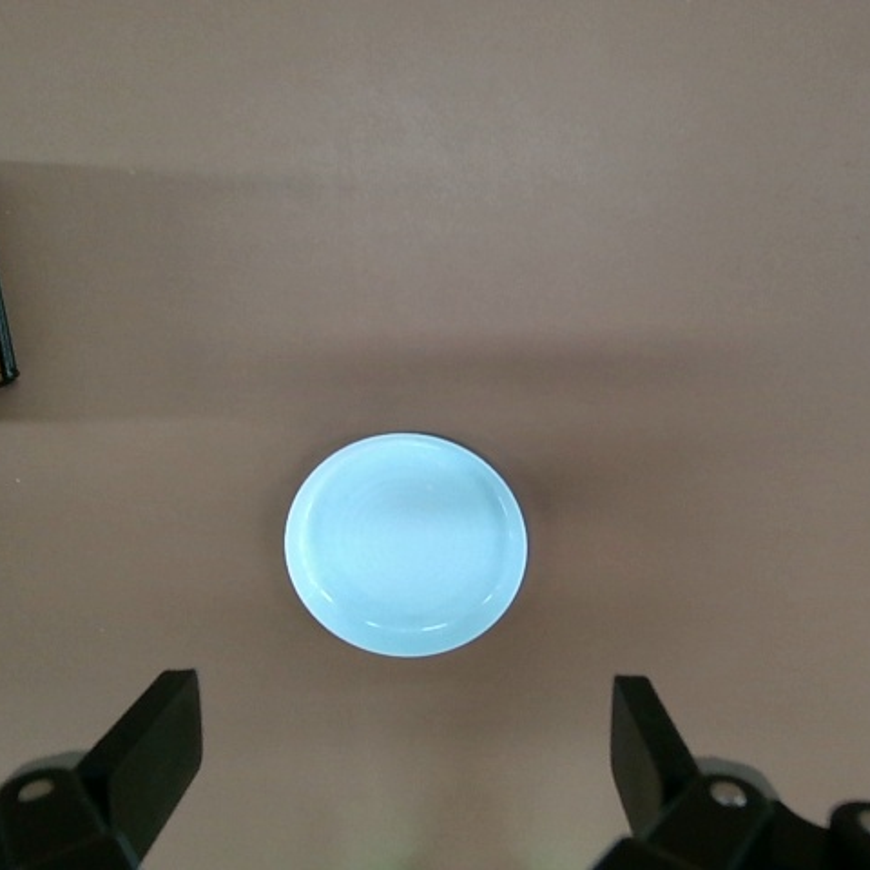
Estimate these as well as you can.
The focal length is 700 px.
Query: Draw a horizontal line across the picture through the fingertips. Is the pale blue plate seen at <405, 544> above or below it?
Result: above
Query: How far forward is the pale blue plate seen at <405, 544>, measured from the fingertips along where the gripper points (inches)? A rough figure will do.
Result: around 15 inches
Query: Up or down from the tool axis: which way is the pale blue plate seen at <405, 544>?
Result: down
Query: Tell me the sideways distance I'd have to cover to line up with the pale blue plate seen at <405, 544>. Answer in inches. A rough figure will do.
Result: left by 1 inch
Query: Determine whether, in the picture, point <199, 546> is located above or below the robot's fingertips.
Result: above
